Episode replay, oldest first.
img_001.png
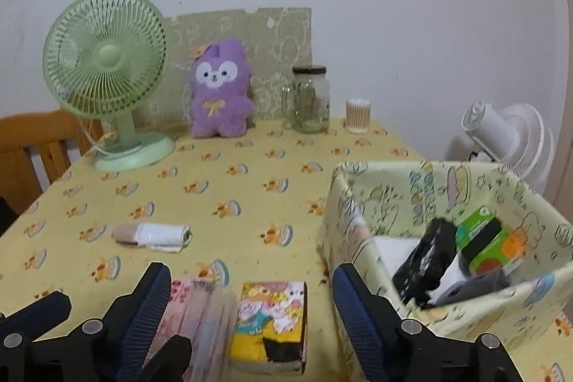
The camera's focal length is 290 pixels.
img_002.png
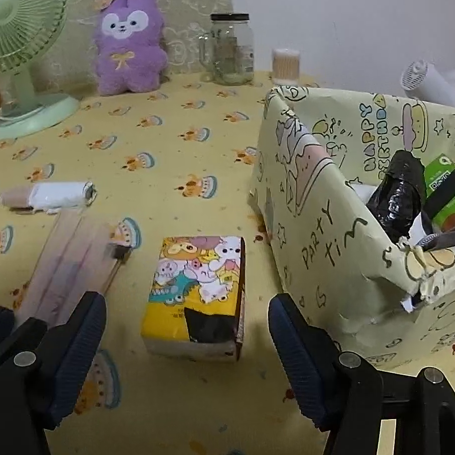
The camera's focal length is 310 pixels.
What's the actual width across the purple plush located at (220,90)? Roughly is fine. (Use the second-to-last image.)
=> 5 inches
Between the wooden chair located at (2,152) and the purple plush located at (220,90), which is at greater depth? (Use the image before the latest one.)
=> The wooden chair
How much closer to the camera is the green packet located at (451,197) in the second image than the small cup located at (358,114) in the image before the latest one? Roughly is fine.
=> 16 inches
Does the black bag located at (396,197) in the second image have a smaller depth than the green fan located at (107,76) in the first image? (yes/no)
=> Yes
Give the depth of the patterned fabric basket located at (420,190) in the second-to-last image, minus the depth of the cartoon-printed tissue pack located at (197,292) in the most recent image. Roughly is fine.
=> 3 inches
